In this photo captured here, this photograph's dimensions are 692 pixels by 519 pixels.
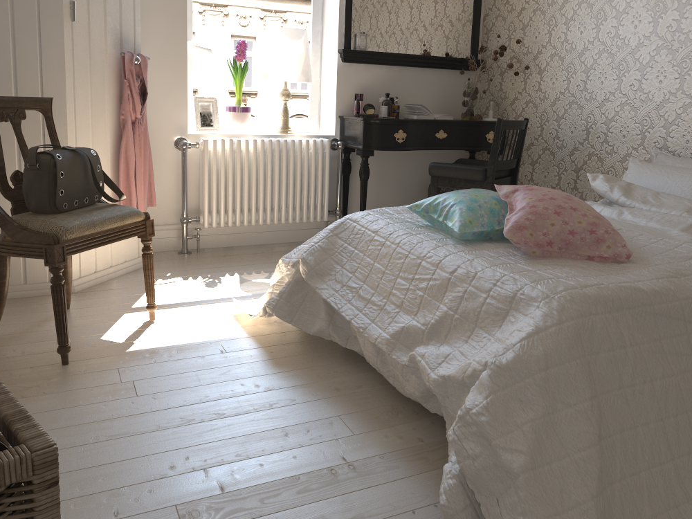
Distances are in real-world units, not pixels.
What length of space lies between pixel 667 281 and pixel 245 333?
1.53 meters

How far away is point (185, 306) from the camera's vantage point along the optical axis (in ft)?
8.93

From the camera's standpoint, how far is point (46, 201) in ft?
6.99

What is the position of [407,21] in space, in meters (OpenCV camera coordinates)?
(0.41, -1.59, 3.94)

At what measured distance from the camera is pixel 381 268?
2002mm

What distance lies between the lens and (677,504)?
132 cm

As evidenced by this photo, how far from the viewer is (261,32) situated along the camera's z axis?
380cm

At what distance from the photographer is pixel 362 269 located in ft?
6.89

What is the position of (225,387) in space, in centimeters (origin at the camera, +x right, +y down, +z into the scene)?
(-39, 41, 201)

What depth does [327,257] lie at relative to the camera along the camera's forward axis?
7.37 ft

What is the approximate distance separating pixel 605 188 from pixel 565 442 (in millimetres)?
1801

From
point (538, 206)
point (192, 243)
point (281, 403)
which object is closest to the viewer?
point (538, 206)

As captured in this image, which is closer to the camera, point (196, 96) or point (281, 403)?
point (281, 403)

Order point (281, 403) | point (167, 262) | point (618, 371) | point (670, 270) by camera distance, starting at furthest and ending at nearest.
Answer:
point (167, 262) → point (281, 403) → point (670, 270) → point (618, 371)

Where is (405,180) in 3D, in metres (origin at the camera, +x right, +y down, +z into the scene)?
(0.41, -0.55, 4.24)

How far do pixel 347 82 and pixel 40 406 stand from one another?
2722mm

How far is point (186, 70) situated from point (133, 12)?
0.52m

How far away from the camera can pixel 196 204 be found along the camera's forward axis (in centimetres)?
365

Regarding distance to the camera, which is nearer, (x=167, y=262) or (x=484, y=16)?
(x=167, y=262)

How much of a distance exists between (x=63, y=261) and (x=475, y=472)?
4.93 ft

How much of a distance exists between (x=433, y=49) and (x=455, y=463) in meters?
3.32

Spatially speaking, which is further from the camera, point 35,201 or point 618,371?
point 35,201

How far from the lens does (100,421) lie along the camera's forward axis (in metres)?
1.79
